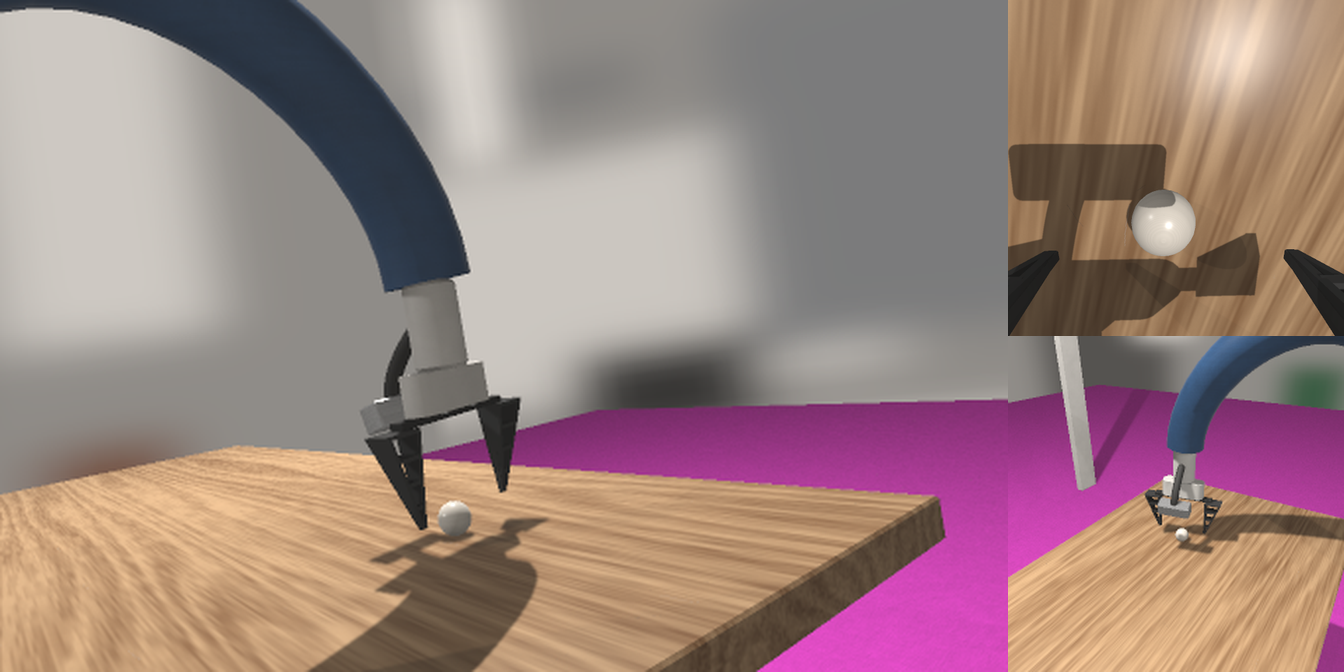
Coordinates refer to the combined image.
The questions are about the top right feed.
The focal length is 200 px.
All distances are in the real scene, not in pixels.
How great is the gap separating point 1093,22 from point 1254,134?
7.9 cm

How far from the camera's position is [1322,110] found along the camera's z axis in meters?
0.088

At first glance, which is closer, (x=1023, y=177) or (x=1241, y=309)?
(x=1023, y=177)

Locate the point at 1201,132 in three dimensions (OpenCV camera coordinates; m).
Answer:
(0.011, -0.016, 0.087)

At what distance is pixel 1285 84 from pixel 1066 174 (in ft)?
0.339

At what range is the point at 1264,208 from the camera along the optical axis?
0.325 ft

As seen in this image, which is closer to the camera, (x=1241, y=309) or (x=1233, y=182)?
(x=1233, y=182)

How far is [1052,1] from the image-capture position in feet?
0.235

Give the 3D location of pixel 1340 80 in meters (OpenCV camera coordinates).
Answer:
(0.070, -0.037, 0.085)

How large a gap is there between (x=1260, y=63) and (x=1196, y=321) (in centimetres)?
14.0

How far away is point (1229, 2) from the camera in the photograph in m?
0.075

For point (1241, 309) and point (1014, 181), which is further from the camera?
point (1241, 309)

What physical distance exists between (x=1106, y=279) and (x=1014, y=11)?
12.4cm

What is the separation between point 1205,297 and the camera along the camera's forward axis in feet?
0.368

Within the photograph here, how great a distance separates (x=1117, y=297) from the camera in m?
0.109

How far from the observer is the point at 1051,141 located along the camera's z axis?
8.5 centimetres

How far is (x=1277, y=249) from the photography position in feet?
0.348
